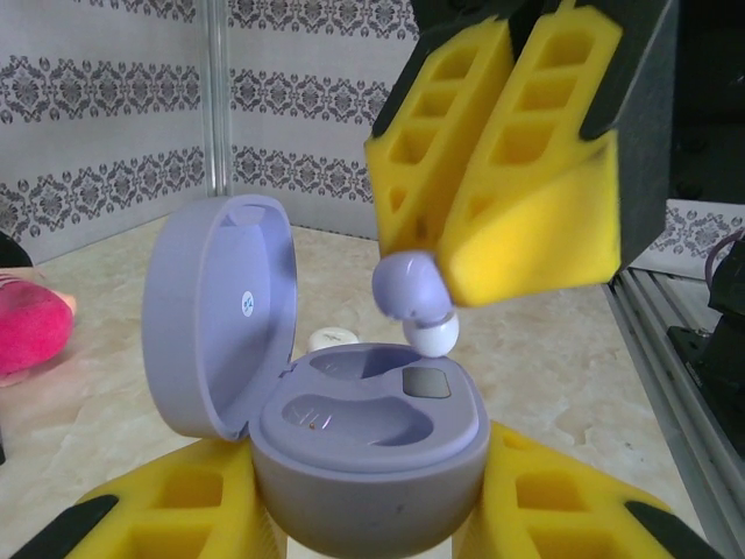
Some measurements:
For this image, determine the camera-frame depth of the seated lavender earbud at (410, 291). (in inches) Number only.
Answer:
3
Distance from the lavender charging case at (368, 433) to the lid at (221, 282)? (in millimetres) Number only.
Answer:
38
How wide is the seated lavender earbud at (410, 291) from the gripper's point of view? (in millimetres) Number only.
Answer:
12
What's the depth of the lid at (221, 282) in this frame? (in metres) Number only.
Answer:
0.08
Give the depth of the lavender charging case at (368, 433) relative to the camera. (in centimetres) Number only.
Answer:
8
